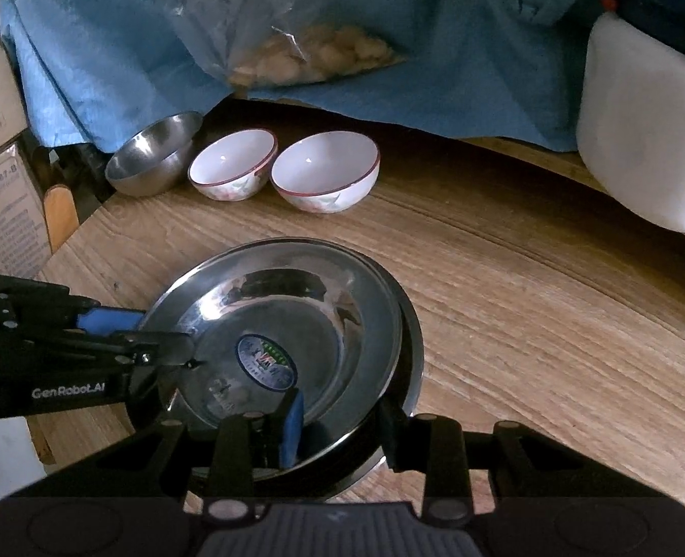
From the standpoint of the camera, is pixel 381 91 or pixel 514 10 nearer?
pixel 514 10

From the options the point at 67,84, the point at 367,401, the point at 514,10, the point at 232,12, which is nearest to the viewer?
the point at 367,401

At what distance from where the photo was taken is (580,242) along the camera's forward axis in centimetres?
23.2

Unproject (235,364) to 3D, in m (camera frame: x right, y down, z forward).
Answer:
(-0.055, 0.043, 0.183)

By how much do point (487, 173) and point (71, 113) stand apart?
0.452m

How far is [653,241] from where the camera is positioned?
21.8cm

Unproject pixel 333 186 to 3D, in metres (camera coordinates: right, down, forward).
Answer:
(-0.007, -0.073, 0.295)

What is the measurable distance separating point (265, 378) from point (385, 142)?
0.252 m

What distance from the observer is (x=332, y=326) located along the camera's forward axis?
0.604 ft

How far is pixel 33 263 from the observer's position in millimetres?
394

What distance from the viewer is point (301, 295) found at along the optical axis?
200 mm

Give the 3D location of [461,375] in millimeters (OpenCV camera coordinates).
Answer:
(66, 53, 198)

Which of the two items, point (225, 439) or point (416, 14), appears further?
point (416, 14)

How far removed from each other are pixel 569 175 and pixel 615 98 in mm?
69

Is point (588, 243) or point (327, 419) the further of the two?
point (588, 243)

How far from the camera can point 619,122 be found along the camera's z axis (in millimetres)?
137

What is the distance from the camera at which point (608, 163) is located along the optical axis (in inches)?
6.15

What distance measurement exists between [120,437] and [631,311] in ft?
1.163

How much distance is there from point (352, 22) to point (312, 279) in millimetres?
243

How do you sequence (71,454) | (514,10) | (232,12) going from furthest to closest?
1. (232,12)
2. (71,454)
3. (514,10)

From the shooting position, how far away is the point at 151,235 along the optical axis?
33.1 cm

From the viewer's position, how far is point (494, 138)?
0.216 metres

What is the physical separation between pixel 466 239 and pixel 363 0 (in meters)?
0.218
